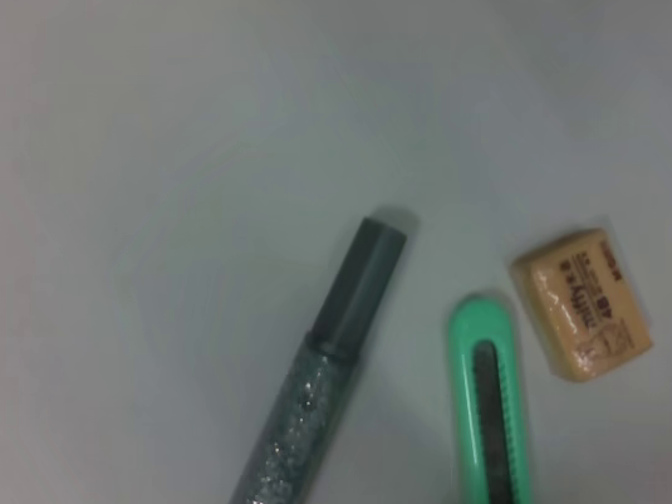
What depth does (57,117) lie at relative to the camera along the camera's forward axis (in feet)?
0.556

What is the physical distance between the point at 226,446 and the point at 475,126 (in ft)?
0.319

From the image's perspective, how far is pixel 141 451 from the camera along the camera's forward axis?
0.568 feet

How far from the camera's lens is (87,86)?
171 mm

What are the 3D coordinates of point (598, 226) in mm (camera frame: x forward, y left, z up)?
(193, -66, 6)

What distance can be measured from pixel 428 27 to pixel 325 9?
0.083 ft

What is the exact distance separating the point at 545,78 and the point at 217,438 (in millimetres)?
118

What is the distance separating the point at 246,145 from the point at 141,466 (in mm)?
77

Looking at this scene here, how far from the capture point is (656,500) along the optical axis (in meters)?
0.196

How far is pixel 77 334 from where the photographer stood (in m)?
0.171

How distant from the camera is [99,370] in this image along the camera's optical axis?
17.1 cm

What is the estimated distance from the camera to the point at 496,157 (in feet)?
0.618

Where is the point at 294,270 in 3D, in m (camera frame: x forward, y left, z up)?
(0.179, 0.010, -0.004)

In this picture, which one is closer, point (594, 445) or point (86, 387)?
point (86, 387)

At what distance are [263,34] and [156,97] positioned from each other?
29 mm

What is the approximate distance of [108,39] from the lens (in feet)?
0.563

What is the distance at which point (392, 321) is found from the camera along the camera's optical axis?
183 mm

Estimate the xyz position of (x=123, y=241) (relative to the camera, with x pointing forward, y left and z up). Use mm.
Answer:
(172, 48, 2)
